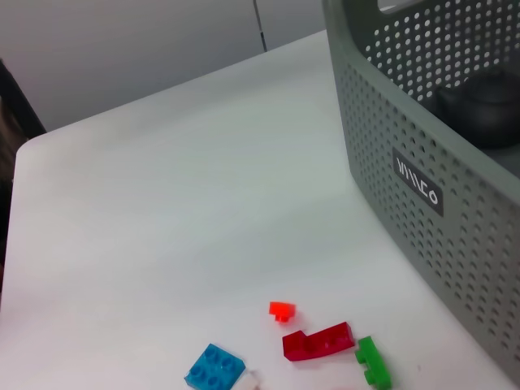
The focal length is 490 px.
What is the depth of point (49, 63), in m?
0.75
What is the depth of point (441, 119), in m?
0.48
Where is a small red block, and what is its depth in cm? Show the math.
Location: (282, 310)
Endpoints: (269, 312), (296, 312)
Size in the image = 296 − 269 = 27 px
True size ≈ 2.1 cm
Depth = focal length × true size ÷ size in the image = 490 × 2.1 ÷ 27 = 38.1 cm
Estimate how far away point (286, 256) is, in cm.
42.4
